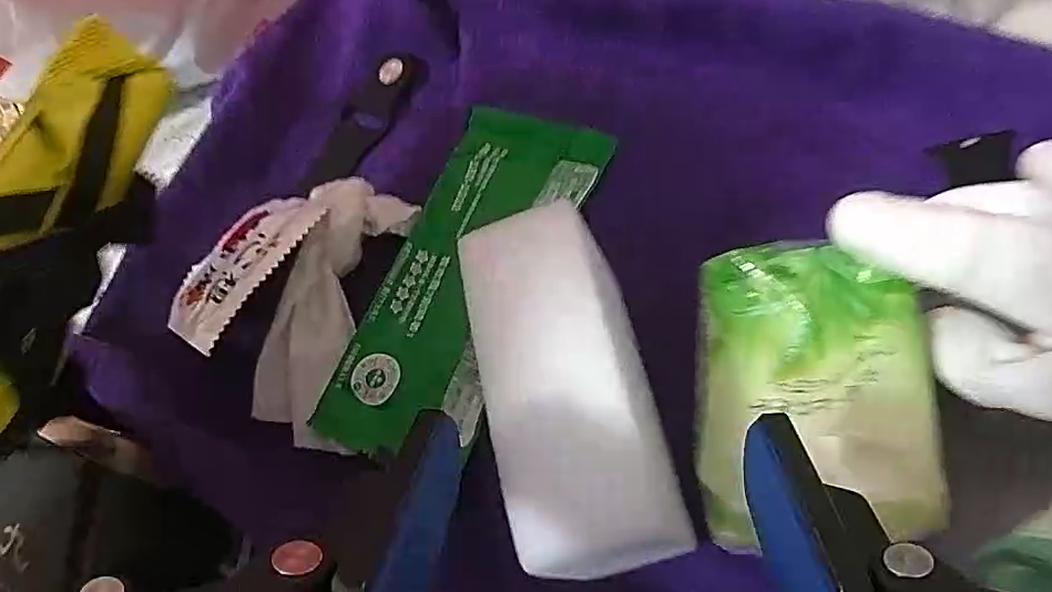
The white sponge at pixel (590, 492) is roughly 3.4 cm across.
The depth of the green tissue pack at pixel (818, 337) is 15.6 cm.
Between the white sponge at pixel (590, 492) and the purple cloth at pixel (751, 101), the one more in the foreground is the white sponge.
